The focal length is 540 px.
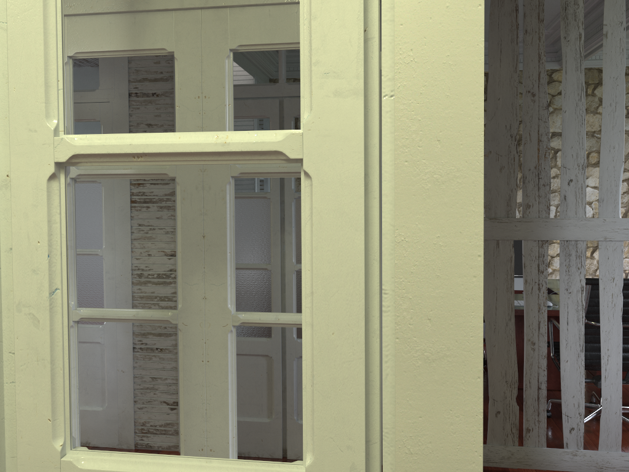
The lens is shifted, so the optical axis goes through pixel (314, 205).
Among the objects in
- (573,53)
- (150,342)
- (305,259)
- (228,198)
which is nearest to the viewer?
(305,259)

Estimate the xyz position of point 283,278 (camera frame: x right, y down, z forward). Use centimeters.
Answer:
(-18, 42, 314)

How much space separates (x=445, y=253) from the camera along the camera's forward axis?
625mm

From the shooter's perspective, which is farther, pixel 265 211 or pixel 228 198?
pixel 265 211

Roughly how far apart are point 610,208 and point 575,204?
18cm

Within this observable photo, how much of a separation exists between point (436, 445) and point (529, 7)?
2821mm

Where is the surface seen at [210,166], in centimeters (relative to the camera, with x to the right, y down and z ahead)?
(-30, -11, 159)

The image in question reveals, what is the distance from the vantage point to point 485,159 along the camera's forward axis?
2.96 meters

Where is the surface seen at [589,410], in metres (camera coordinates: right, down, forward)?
(1.92, 1.43, 3.81)

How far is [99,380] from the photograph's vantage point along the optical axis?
3310mm

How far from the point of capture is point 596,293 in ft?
10.6

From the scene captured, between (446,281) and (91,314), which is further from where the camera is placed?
(91,314)

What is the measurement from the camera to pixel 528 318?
2953mm

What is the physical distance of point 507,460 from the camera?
2.98 m

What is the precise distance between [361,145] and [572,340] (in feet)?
8.97

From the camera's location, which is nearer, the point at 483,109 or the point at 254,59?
the point at 483,109

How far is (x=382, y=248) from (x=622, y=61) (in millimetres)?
2777

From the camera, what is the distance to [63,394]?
751 millimetres

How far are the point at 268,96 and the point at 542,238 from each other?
170 centimetres

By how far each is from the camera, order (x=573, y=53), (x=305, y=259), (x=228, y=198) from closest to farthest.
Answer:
(x=305, y=259), (x=228, y=198), (x=573, y=53)

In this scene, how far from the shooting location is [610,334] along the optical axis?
2898 millimetres

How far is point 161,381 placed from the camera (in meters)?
3.24

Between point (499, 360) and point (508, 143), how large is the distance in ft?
3.89
